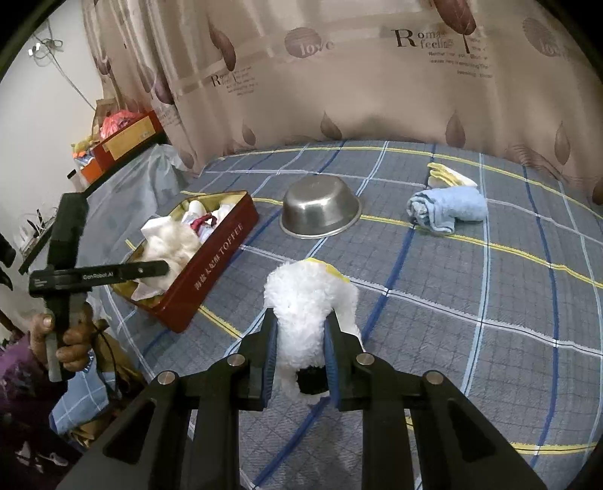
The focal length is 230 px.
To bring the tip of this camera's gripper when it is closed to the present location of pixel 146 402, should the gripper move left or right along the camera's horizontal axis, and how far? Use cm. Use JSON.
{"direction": "left", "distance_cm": 5.1}

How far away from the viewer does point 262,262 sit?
297 millimetres

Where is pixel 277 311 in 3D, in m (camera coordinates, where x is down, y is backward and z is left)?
(0.027, -0.110, 0.011)

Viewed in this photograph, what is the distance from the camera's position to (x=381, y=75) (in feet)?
1.10

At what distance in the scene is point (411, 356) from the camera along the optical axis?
0.537 ft

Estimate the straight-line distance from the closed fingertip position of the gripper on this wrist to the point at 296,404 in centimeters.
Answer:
8.9

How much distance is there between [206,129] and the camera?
2.156 ft

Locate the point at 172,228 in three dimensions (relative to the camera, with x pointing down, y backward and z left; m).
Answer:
(-0.037, -0.283, 0.175)

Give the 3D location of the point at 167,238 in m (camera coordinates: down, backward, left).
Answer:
(-0.024, -0.278, 0.179)

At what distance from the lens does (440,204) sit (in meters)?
0.22

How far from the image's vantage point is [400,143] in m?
0.42

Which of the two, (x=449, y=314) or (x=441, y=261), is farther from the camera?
(x=441, y=261)

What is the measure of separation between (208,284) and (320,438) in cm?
22.4

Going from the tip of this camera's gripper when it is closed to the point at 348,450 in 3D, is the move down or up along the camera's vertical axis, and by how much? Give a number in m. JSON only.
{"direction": "down", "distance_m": 0.105}

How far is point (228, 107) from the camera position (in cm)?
59.0

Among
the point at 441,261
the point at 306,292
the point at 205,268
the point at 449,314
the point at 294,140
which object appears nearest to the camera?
the point at 306,292

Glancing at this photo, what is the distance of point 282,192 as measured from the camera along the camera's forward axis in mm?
417

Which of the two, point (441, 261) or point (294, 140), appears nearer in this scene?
point (441, 261)

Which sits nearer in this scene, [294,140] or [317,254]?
[317,254]

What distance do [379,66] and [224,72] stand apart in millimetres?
431

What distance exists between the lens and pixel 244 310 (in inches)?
9.70

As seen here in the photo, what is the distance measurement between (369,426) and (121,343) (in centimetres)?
36.3

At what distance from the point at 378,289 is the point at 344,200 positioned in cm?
13.6

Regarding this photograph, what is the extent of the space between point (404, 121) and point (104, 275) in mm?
546

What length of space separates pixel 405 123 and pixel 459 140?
12.1 cm

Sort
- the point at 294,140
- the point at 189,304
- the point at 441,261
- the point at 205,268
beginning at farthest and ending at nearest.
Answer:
the point at 294,140 → the point at 205,268 → the point at 189,304 → the point at 441,261

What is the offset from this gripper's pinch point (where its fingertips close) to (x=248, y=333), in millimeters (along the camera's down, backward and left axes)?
(42, -95, 54)
